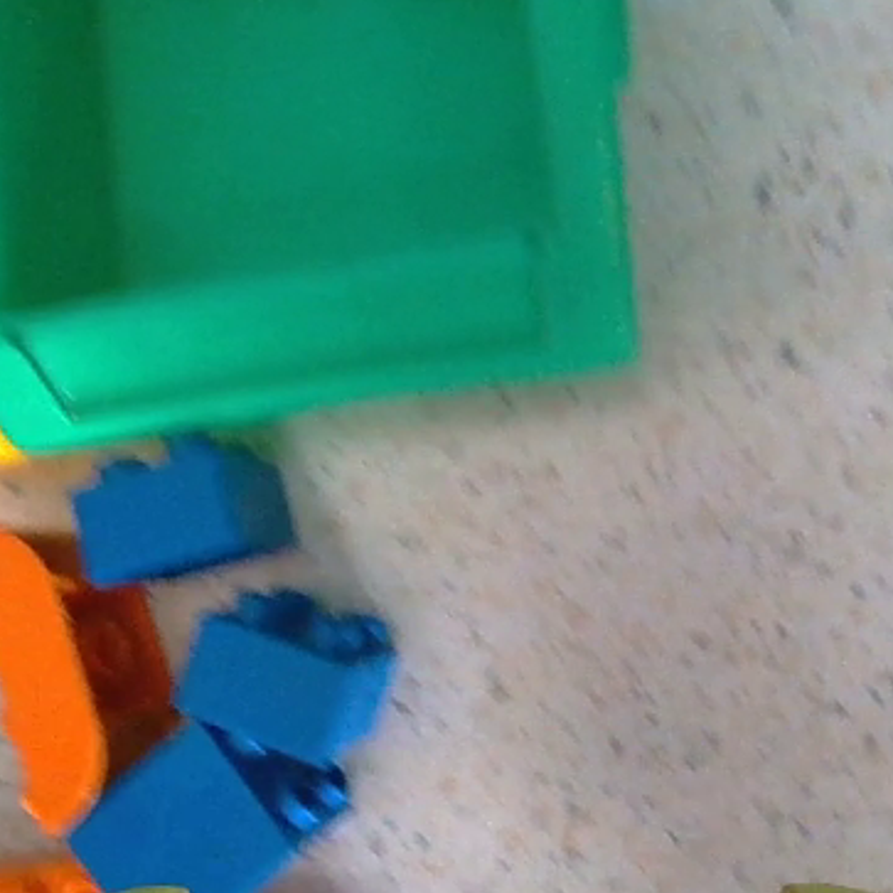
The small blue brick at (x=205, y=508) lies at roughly 17.8 cm from the camera.
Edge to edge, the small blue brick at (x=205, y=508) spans 2.1 cm.
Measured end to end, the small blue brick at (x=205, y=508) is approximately 4.1 cm.
